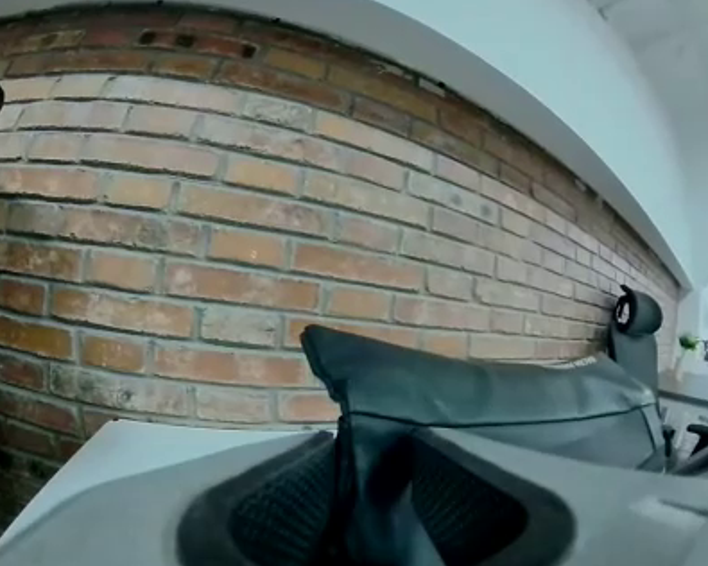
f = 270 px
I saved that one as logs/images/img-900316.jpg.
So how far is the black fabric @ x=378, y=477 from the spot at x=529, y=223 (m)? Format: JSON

{"result_m": 0.700}

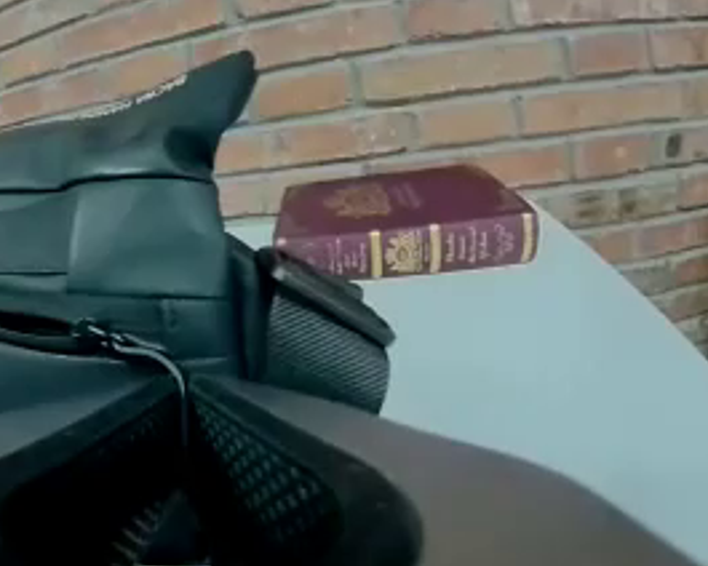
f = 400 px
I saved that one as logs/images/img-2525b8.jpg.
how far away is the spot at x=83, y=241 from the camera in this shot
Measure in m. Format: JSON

{"result_m": 0.115}

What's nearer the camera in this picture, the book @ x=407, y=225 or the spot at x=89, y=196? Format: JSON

{"result": "spot at x=89, y=196"}

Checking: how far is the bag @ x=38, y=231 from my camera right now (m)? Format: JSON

{"result_m": 0.117}

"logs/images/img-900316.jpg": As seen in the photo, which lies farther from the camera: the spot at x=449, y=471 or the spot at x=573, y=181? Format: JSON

{"result": "spot at x=573, y=181"}

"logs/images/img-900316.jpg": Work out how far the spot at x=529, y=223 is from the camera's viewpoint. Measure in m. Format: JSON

{"result_m": 0.593}

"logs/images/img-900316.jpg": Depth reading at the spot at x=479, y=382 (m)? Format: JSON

{"result_m": 0.119}

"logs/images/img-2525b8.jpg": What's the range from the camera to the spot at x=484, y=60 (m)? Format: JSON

{"result_m": 0.421}

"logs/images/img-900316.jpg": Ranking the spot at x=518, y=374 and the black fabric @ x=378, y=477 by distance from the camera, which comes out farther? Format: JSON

{"result": "spot at x=518, y=374"}

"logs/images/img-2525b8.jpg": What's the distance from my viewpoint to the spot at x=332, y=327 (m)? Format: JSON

{"result_m": 0.126}

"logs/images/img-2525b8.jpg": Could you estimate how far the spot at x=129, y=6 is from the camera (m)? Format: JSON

{"result_m": 0.347}

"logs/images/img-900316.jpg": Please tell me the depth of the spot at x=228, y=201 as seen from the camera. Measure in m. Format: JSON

{"result_m": 0.380}

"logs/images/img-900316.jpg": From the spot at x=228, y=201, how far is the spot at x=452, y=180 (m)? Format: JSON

{"result_m": 0.415}

